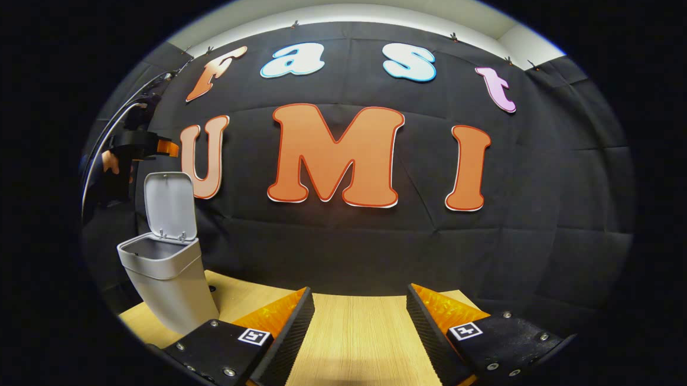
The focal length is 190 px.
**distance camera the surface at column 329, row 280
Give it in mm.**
605 mm

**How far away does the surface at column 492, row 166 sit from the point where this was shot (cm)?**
54.0 cm

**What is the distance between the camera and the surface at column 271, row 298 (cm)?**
55.5 cm

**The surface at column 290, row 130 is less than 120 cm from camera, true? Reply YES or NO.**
YES

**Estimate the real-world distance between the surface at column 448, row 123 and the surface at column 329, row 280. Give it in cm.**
74.3 cm

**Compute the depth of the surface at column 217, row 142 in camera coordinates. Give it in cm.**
52.5 cm

